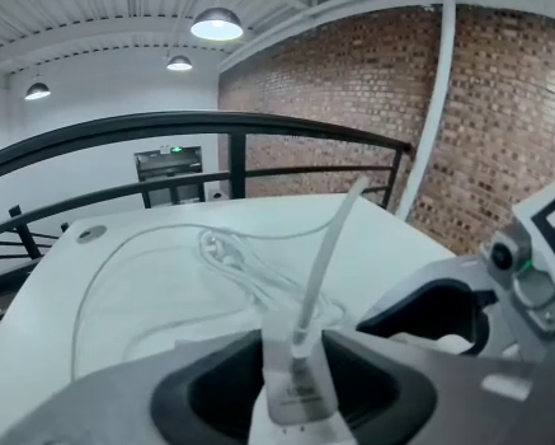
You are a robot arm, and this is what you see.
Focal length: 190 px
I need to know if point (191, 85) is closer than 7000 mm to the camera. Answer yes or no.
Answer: yes
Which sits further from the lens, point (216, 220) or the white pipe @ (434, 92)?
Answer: the white pipe @ (434, 92)
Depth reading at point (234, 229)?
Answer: approximately 355 mm
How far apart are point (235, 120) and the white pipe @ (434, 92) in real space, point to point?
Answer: approximately 1550 mm
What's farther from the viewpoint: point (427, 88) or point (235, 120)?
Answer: point (427, 88)
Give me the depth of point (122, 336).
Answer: approximately 148 mm
